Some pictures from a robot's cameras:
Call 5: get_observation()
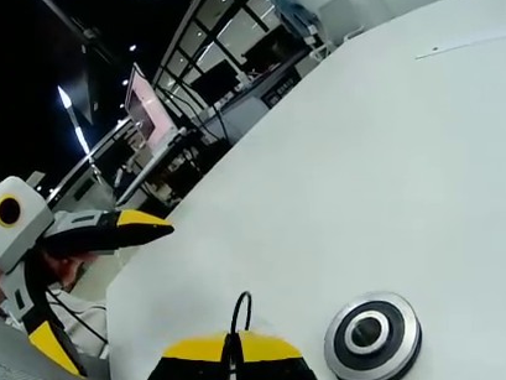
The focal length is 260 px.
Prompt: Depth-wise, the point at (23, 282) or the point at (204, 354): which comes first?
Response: The point at (204, 354) is closer to the camera.

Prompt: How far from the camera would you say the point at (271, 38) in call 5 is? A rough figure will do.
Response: I'd estimate 2528 mm.

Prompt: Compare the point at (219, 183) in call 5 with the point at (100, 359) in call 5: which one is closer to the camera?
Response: The point at (100, 359) in call 5, I think.

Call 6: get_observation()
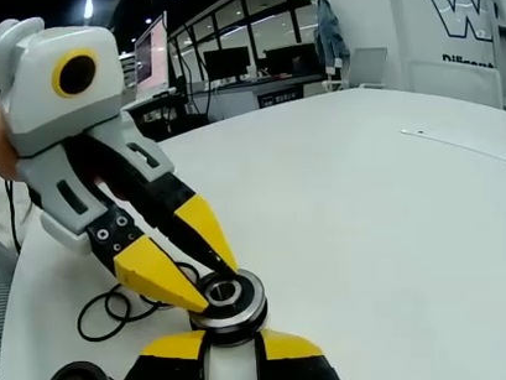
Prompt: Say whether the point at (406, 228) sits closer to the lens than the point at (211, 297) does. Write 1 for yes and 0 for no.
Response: 0

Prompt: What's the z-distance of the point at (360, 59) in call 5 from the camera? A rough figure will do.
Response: Roughly 539 mm.

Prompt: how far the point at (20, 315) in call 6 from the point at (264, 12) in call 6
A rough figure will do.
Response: approx 4101 mm

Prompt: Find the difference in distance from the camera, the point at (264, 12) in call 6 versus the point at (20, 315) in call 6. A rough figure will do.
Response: Just about 3068 mm.

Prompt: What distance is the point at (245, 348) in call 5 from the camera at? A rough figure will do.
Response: That's 82 mm.

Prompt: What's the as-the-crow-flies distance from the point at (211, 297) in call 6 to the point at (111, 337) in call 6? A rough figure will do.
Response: Straight line: 73 mm.

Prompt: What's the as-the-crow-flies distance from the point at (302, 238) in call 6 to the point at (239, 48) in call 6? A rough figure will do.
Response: About 2678 mm.

